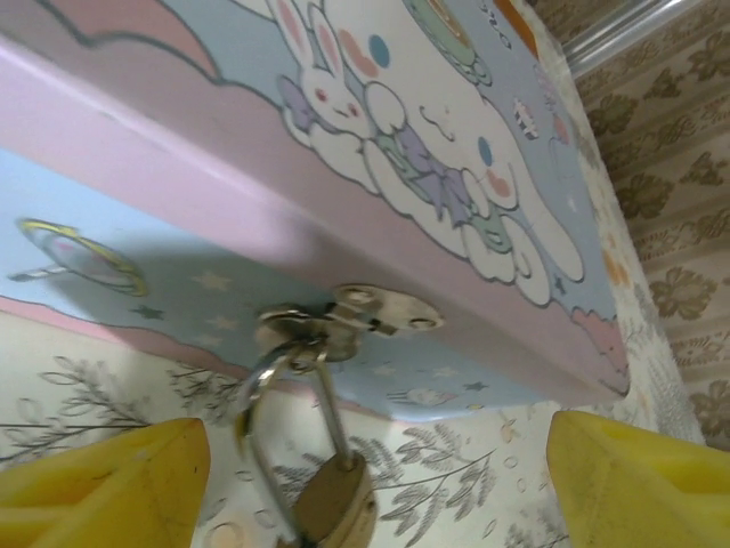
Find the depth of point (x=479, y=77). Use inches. Roughly 4.6 inches from the viewpoint.
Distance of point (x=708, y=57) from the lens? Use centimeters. Looks like 57.6 centimeters.
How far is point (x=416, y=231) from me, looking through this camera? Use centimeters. Close to 7.0 centimeters.
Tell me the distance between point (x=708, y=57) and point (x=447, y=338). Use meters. About 0.715 meters apart.
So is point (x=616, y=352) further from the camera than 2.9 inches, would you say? Yep
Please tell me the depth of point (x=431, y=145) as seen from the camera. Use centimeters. About 8.4 centimeters from the camera.
